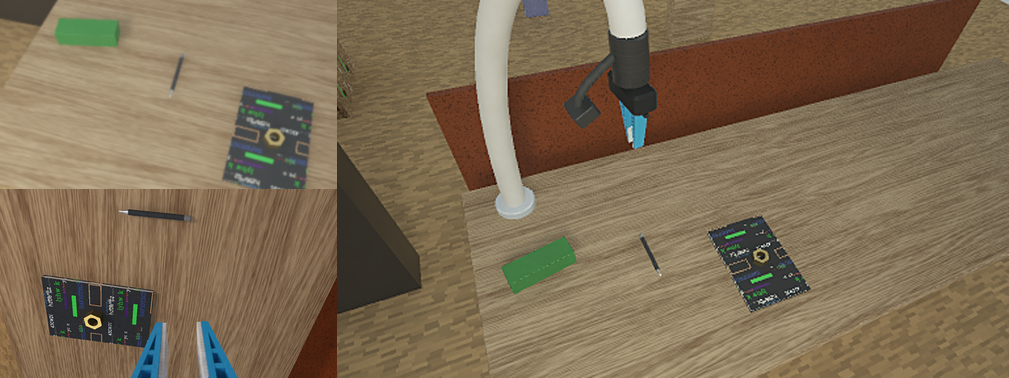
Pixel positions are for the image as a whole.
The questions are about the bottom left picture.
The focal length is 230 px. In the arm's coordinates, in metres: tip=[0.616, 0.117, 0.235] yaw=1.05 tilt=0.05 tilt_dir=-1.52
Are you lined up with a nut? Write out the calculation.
Nut: at (93, 322)
Where the gripper would land: (185, 209)
Gap right in the picture ≈ -0.190 m
Gap up in the picture ≈ -0.216 m
Picture right, in the arm's axes = (cos(yaw), sin(yaw)) = (cos(1.05), sin(1.05)) = (0.498, 0.867)
Picture up, in the arm's axes = (-sin(yaw), cos(yaw)) = (-0.867, 0.498)
Move = gap right × picture right + gap up × picture up = -0.190 × (0.498, 0.867) + (-0.216) × (-0.867, 0.498) = (0.093, -0.272) m
Goal = tip + move = (0.616, 0.117) + (0.093, -0.272) = (0.709, -0.155) m
Length of the move = √(0.093² + (-0.272)²) = 0.287 m
Lined up (within 0.02 m)? 0.287 ≥ 0.02, so no
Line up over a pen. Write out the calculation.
Pen: at (157, 215)
Where the gripper would land: (185, 209)
Gap right in the picture ≈ -0.045 m
Gap up in the picture ≈ -0.006 m
Picture right, in the arm's axes = (cos(yaw), sin(yaw)) = (cos(1.05), sin(1.05)) = (0.498, 0.867)
Picture up, in the arm's axes = (-sin(yaw), cos(yaw)) = (-0.867, 0.498)
Move = gap right × picture right + gap up × picture up = -0.045 × (0.498, 0.867) + (-0.006) × (-0.867, 0.498) = (-0.017, -0.042) m
Goal = tip + move = (0.616, 0.117) + (-0.017, -0.042) = (0.599, 0.075) m
Length of the move = √((-0.017)² + (-0.042)²) = 0.045 m
Lined up before moving (within 0.02 m)? 0.045 ≥ 0.02, so no
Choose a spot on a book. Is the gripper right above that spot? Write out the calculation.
Book: at (104, 299)
Where the gripper would land: (185, 209)
Gap right in the picture ≈ -0.159 m
Gap up in the picture ≈ -0.165 m
Picture right, in the arm's axes = (cos(yaw), sin(yaw)) = (cos(1.05), sin(1.05)) = (0.498, 0.867)
Picture up, in the arm's axes = (-sin(yaw), cos(yaw)) = (-0.867, 0.498)
Move = gap right × picture right + gap up × picture up = -0.159 × (0.498, 0.867) + (-0.165) × (-0.867, 0.498) = (0.064, -0.220) m
Goal = tip + move = (0.616, 0.117) + (0.064, -0.220) = (0.680, -0.103) m
Length of the move = √(0.064² + (-0.220)²) = 0.229 m
Lined up (within 0.02 m)? 0.229 ≥ 0.02, so no
